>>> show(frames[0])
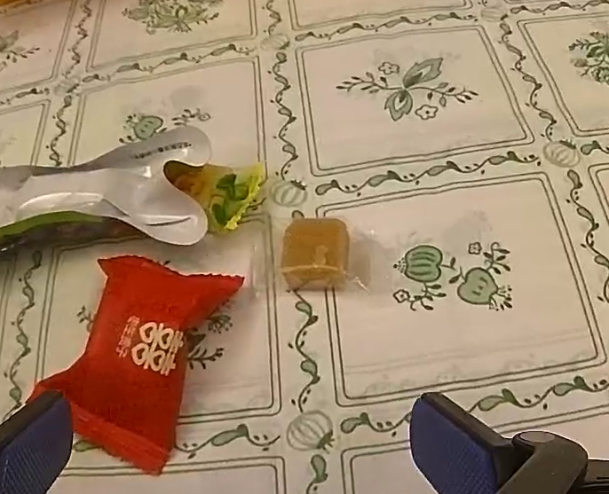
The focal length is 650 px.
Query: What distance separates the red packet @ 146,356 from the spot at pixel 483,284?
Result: 108 mm
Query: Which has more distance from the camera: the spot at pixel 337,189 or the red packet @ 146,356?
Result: The spot at pixel 337,189
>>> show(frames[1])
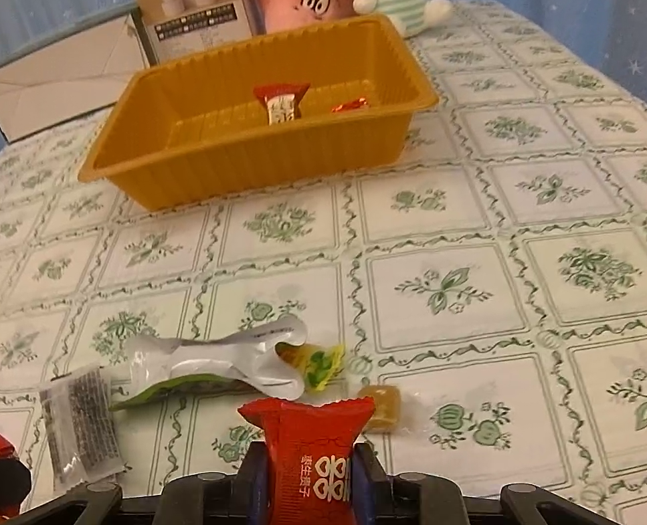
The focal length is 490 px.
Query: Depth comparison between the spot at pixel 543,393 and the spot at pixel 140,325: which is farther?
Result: The spot at pixel 140,325
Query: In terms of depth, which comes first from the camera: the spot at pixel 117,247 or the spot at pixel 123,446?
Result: The spot at pixel 123,446
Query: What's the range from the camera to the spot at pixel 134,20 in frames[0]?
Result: 316 mm
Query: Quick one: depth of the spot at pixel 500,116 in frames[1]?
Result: 420 mm
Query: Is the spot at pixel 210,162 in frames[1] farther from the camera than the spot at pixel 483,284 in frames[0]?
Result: Yes
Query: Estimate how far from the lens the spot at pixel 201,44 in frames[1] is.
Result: 617 mm
